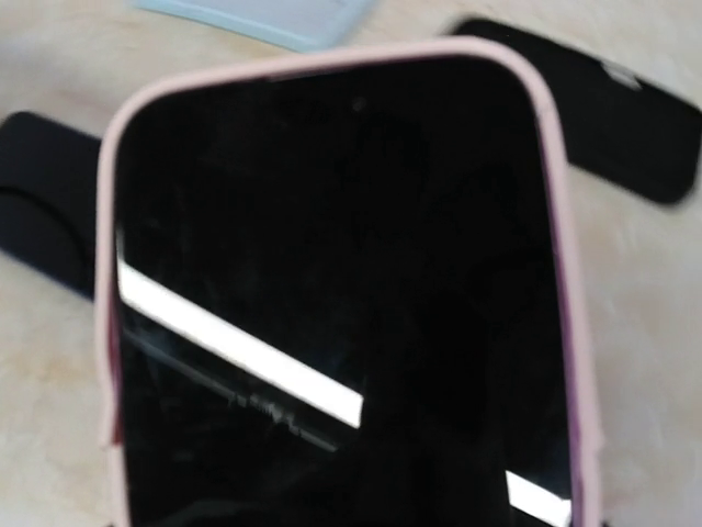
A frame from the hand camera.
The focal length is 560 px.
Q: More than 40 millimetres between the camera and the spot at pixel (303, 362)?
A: Yes.
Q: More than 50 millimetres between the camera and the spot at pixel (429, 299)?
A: Yes.
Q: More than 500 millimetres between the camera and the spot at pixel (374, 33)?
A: No.
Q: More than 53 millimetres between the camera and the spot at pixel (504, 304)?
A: Yes.
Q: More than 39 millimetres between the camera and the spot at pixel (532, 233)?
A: Yes.
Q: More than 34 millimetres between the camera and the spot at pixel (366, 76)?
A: Yes.
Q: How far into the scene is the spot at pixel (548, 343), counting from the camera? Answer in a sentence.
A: It's about 75 millimetres away.
